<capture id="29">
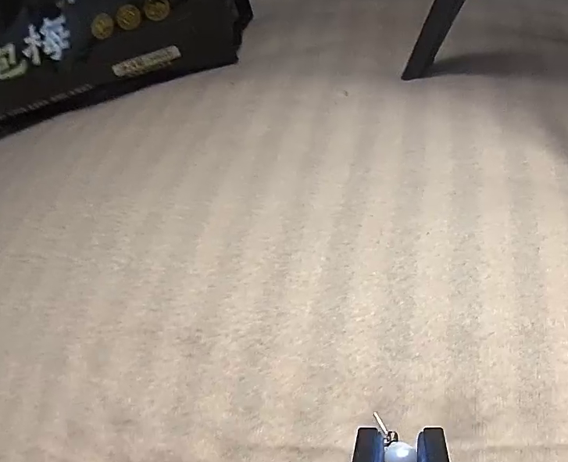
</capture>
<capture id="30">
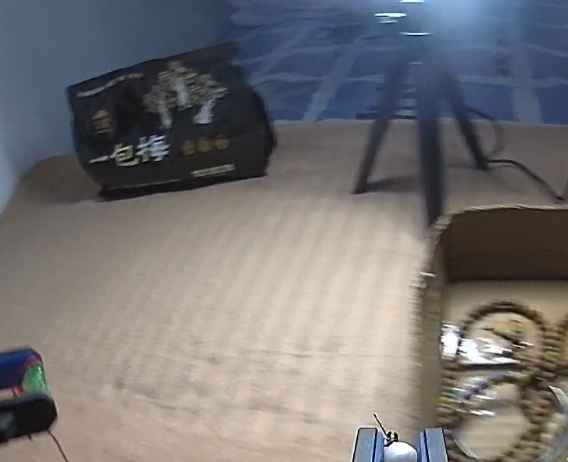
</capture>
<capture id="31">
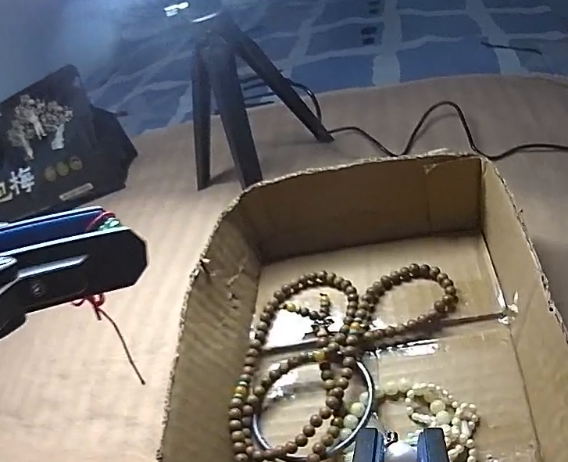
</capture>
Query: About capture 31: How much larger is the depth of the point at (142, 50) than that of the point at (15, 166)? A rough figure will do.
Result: roughly 533 millimeters
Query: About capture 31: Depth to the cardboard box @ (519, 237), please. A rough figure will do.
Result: roughly 221 millimeters
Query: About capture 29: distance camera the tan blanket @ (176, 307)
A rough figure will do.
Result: roughly 172 millimeters
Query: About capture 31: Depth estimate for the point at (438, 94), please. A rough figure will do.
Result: roughly 463 millimeters
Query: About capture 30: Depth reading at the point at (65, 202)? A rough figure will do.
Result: roughly 630 millimeters
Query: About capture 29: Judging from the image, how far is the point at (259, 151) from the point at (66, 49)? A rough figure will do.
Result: roughly 177 millimeters
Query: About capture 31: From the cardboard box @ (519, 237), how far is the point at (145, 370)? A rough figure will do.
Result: roughly 251 millimeters
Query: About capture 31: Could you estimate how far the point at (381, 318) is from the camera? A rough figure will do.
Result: roughly 271 millimeters
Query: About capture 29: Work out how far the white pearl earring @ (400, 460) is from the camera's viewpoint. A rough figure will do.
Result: roughly 110 millimeters
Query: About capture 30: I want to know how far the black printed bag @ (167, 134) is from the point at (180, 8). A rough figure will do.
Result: roughly 688 millimeters
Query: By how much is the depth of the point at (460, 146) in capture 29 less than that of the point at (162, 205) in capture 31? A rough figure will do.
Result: 270 millimeters
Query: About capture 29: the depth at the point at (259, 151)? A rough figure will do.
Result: roughly 220 millimeters
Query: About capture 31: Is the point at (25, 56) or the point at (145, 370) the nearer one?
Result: the point at (145, 370)
